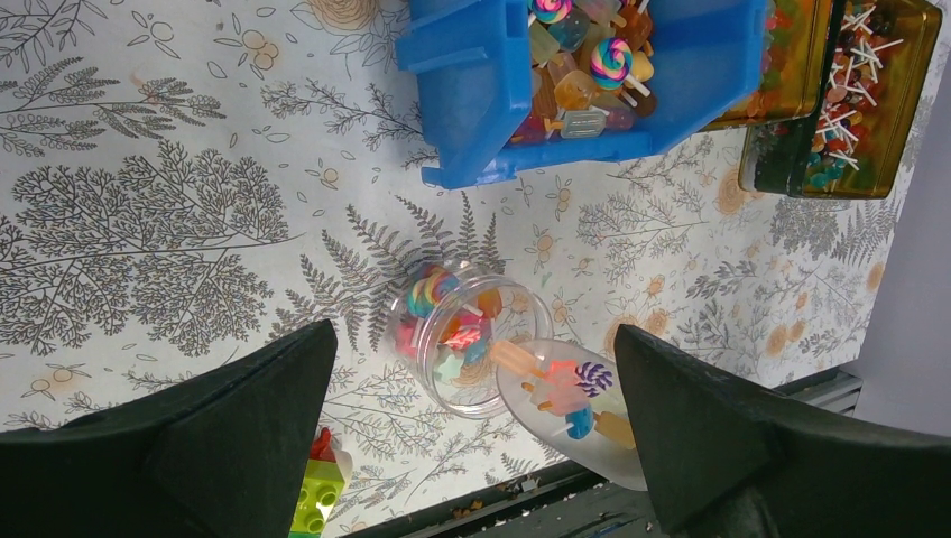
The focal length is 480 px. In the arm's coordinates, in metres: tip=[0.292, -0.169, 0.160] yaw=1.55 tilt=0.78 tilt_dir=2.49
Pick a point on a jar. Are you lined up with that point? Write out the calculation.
Jar: pixel (463, 308)
Going straight down, the gripper lands at: (340, 246)
Error right in the image ≈ 0.059 m
Error up in the image ≈ -0.036 m
Image right, in the arm's axes = (cos(yaw), sin(yaw)) = (cos(1.55), sin(1.55)) = (0.021, 1.000)
Image up, in the arm's axes = (-sin(yaw), cos(yaw)) = (-1.000, 0.021)
Move = error right × image right + error up × image up = 0.059 × (0.021, 1.000) + (-0.036) × (-1.000, 0.021) = (0.037, 0.058) m
New position = tip + move = (0.292, -0.169) + (0.037, 0.058) = (0.329, -0.111) m
Distance to move = √(0.037² + 0.058²) = 0.069 m
Lined up (within 0.02 m)? 0.069 ≥ 0.02, so no
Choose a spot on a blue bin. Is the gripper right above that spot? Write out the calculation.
Blue bin: pixel (463, 45)
Going straight down, the gripper lands at: (340, 246)
Error right in the image ≈ 0.029 m
Error up in the image ≈ 0.094 m
Image right, in the arm's axes = (cos(yaw), sin(yaw)) = (cos(1.55), sin(1.55)) = (0.021, 1.000)
Image up, in the arm's axes = (-sin(yaw), cos(yaw)) = (-1.000, 0.021)
Move = error right × image right + error up × image up = 0.029 × (0.021, 1.000) + 0.094 × (-1.000, 0.021) = (-0.093, 0.031) m
New position = tip + move = (0.292, -0.169) + (-0.093, 0.031) = (0.199, -0.138) m
Distance to move = √((-0.093)² + 0.031²) = 0.098 m
Lined up (within 0.02 m)? 0.098 ≥ 0.02, so no
